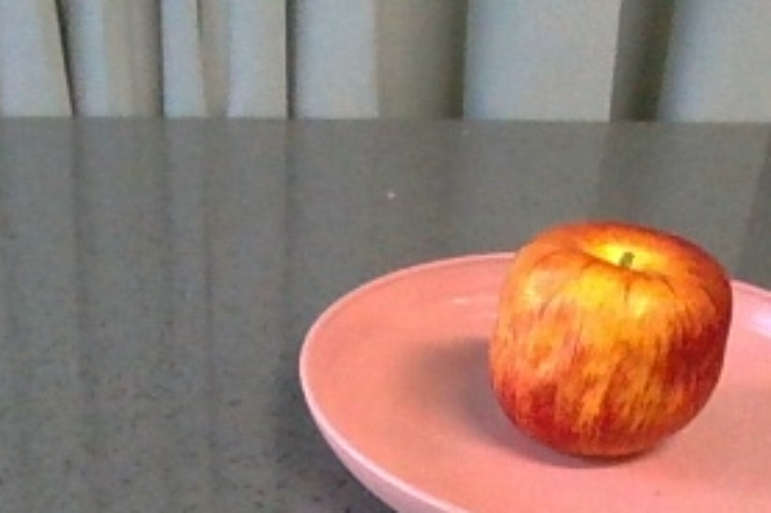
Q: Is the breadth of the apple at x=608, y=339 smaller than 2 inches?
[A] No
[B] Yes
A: [A] No
